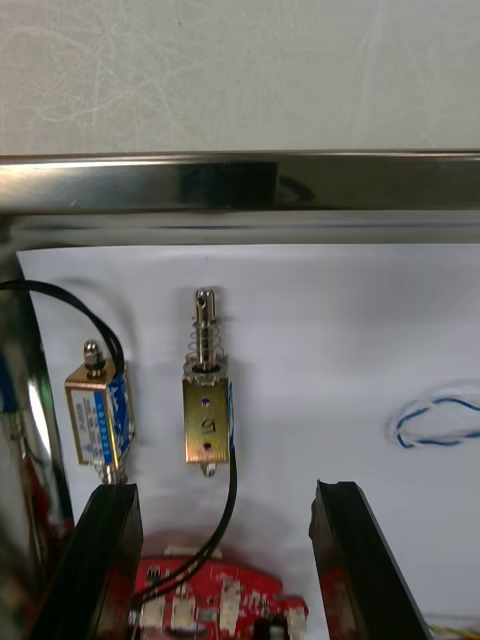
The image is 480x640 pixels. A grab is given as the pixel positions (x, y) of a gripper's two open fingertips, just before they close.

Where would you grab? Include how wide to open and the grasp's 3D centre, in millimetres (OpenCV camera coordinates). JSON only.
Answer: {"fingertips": [[149, 371], [264, 366]], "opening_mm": 36, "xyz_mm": [-7, 18, 122]}

